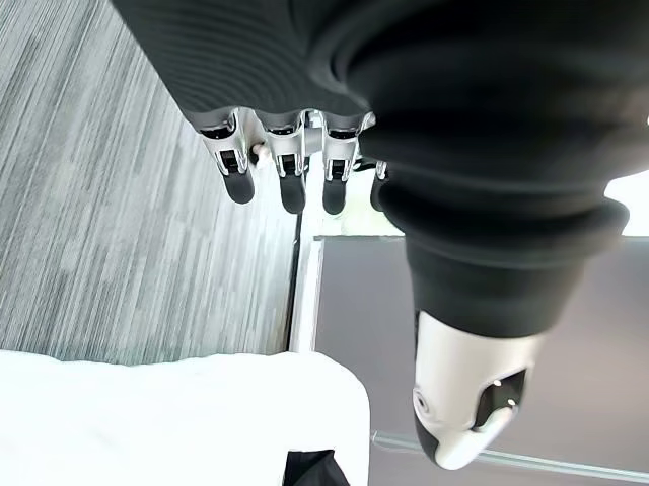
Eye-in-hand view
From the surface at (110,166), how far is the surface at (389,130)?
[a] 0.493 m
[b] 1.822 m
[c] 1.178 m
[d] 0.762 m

[d]

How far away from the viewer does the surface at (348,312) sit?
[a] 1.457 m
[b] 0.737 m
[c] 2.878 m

[a]

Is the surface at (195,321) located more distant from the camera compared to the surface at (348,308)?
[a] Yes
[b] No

[b]

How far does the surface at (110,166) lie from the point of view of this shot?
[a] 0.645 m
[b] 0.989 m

[a]

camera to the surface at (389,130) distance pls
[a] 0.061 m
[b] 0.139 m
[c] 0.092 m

[a]

